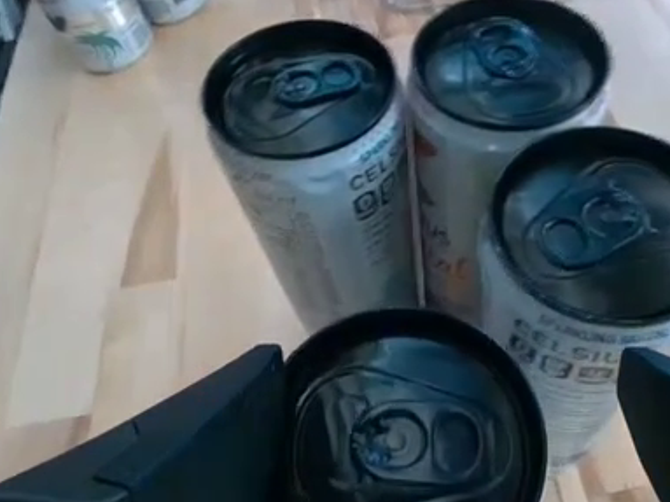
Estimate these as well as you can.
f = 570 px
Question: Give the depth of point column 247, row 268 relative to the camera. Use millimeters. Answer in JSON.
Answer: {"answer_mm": 313}

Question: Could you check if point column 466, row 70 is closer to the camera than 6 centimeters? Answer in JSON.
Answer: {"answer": false}

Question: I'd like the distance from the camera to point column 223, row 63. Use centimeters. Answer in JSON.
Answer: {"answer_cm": 16.5}

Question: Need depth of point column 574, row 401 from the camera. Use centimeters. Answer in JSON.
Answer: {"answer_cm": 13.7}

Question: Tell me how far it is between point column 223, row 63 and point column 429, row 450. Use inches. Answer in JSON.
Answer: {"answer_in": 4.7}

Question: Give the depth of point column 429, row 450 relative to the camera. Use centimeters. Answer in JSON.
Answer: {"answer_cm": 9.7}

